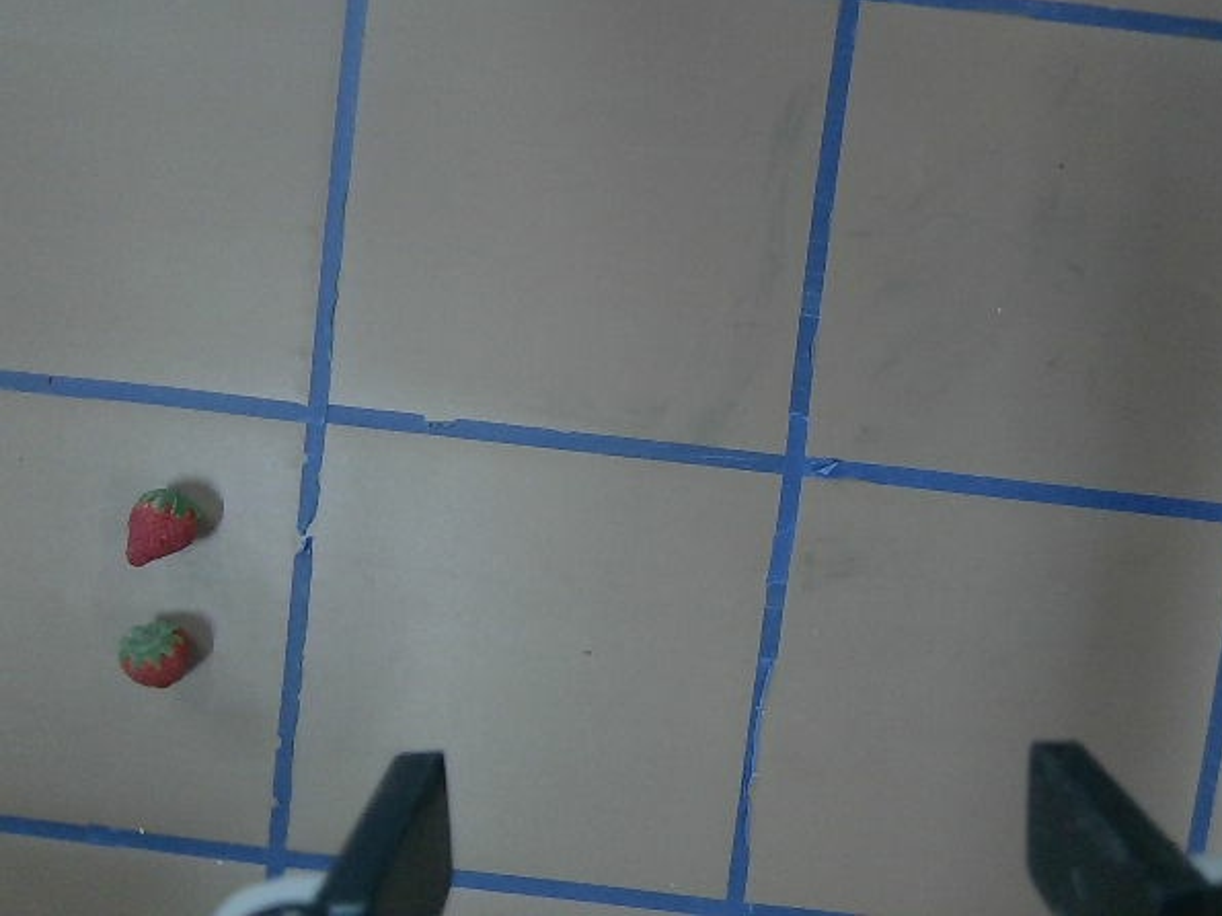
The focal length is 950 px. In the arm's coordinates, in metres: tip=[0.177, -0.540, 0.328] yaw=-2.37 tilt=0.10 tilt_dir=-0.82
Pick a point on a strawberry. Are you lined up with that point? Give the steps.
Strawberry: at (161, 520)
Spot straight below the gripper: (691, 534)
Offset right in the picture ≈ -0.256 m
Offset up in the picture ≈ 0.016 m
Picture right, in the arm's axes = (cos(yaw), sin(yaw)) = (cos(-2.37), sin(-2.37)) = (-0.717, -0.697)
Picture up, in the arm's axes = (-sin(yaw), cos(yaw)) = (0.697, -0.717)
Move = offset right × picture right + offset up × picture up = -0.256 × (-0.717, -0.697) + 0.016 × (0.697, -0.717) = (0.195, 0.167) m
Goal = tip + move = (0.177, -0.540) + (0.195, 0.167) = (0.372, -0.373) m
Distance to move = √(0.195² + 0.167²) = 0.257 m
Lined up (within 0.02 m)? 0.257 ≥ 0.02, so no
